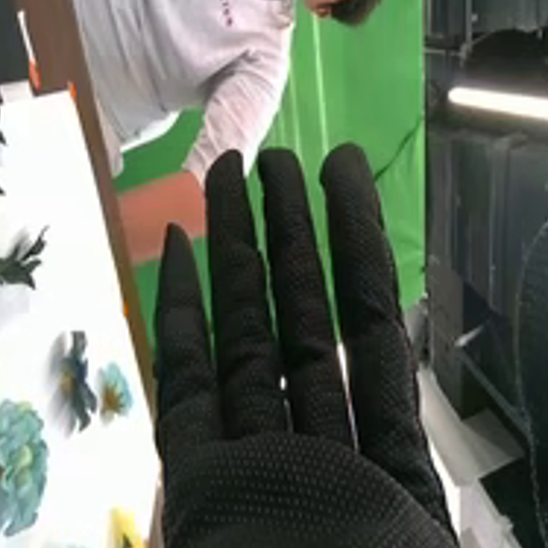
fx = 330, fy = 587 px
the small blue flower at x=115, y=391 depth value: 34.1 cm
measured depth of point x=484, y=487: 232.0 cm
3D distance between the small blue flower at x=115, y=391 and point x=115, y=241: 12.6 cm
